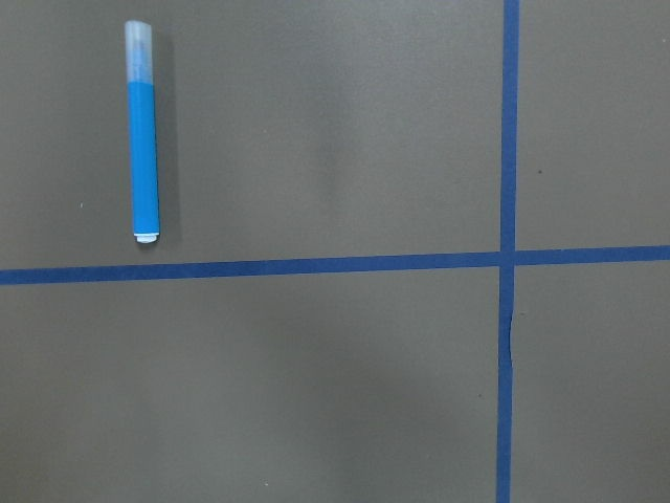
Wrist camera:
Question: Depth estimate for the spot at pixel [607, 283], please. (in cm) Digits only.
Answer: 33.0

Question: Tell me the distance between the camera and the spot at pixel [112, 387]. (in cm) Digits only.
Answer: 32.6

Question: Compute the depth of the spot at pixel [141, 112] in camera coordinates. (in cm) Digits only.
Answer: 29.5

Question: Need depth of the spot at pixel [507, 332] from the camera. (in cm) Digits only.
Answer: 33.1

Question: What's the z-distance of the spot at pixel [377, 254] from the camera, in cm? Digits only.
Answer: 32.2

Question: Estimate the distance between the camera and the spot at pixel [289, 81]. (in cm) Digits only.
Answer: 30.8

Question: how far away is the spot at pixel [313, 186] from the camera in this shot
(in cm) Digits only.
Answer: 31.6

